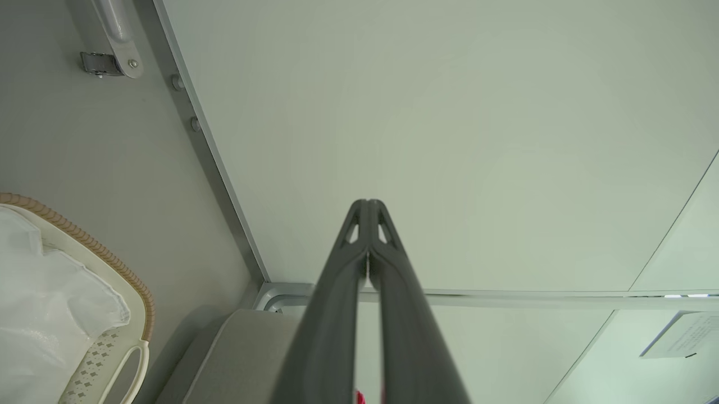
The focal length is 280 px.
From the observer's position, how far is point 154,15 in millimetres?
568

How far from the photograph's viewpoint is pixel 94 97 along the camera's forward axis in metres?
0.45

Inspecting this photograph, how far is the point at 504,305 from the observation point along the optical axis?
859mm

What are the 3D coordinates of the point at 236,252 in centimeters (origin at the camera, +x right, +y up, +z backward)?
(-39.2, -18.7, -87.2)

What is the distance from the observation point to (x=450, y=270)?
2.643 feet

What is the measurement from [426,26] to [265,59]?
0.31 meters

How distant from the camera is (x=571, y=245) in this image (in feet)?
2.29

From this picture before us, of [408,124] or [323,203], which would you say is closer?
[408,124]

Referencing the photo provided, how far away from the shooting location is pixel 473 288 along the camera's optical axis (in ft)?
2.76

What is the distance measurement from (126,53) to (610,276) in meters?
1.22

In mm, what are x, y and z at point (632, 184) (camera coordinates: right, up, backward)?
(597, 19, -584)

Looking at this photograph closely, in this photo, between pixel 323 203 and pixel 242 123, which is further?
pixel 323 203

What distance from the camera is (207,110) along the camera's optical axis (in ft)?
1.99

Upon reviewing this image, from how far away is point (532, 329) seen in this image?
914 mm

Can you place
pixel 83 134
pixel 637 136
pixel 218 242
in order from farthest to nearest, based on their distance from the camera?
pixel 218 242, pixel 637 136, pixel 83 134

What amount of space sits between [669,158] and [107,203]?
1.10m

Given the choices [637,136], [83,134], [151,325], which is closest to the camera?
[151,325]

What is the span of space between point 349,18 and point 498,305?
2.925 ft

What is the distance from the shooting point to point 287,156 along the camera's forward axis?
649 mm

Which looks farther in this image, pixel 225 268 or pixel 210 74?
pixel 225 268

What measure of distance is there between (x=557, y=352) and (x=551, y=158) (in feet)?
2.70

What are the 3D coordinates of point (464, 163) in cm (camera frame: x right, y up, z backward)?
(23.1, 6.8, -61.2)

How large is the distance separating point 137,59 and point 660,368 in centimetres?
193.0
